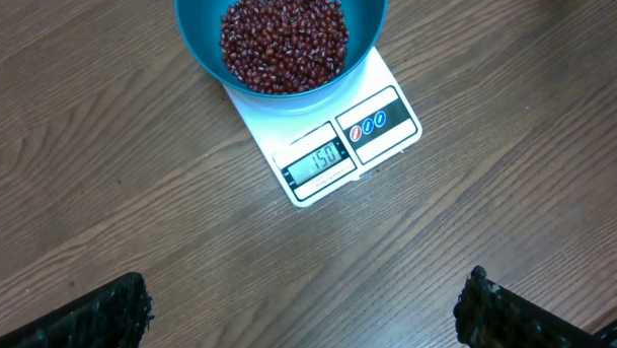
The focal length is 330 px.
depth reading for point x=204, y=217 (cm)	34.5
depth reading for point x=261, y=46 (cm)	29.6
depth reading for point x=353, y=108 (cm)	33.1
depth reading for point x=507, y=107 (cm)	35.0
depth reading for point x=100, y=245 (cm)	34.4
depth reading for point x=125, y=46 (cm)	36.2
